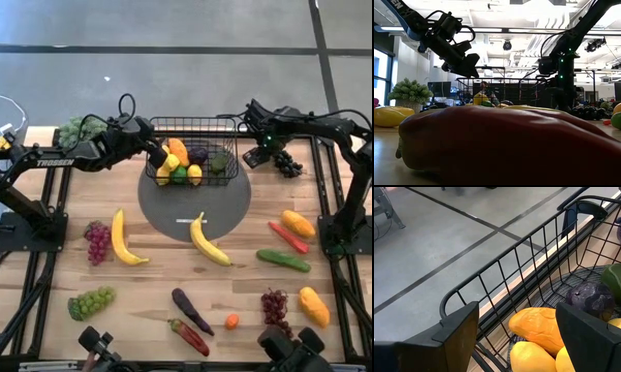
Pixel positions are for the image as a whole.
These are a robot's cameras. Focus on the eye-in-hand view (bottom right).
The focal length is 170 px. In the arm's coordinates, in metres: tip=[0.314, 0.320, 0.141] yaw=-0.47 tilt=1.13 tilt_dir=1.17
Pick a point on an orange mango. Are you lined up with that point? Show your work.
Orange mango: pixel (538, 326)
Where the gripper would land if lowered straight down: (528, 363)
Offset right in the picture ≈ 0.016 m
Offset up in the picture ≈ 0.043 m
Picture right, in the arm's axes = (cos(yaw), sin(yaw)) = (cos(-0.47), sin(-0.47)) = (0.892, -0.453)
Picture up, in the arm's axes = (-sin(yaw), cos(yaw)) = (0.453, 0.892)
Move = offset right × picture right + offset up × picture up = 0.016 × (0.892, -0.453) + 0.043 × (0.453, 0.892) = (0.034, 0.031) m
Goal = tip + move = (0.314, 0.320) + (0.034, 0.031) = (0.348, 0.351) m
Length of the move = √(0.034² + 0.031²) = 0.046 m
Lined up (within 0.02 m)? 0.046 ≥ 0.02, so no
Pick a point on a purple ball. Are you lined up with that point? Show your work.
Purple ball: pixel (590, 299)
Where the gripper would land if lowered straight down: (528, 363)
Offset right in the picture ≈ 0.090 m
Offset up in the picture ≈ 0.075 m
Picture right, in the arm's axes = (cos(yaw), sin(yaw)) = (cos(-0.47), sin(-0.47)) = (0.892, -0.453)
Picture up, in the arm's axes = (-sin(yaw), cos(yaw)) = (0.453, 0.892)
Move = offset right × picture right + offset up × picture up = 0.090 × (0.892, -0.453) + 0.075 × (0.453, 0.892) = (0.114, 0.026) m
Goal = tip + move = (0.314, 0.320) + (0.114, 0.026) = (0.428, 0.346) m
Length of the move = √(0.114² + 0.026²) = 0.117 m
Lined up (within 0.02 m)? 0.117 ≥ 0.02, so no
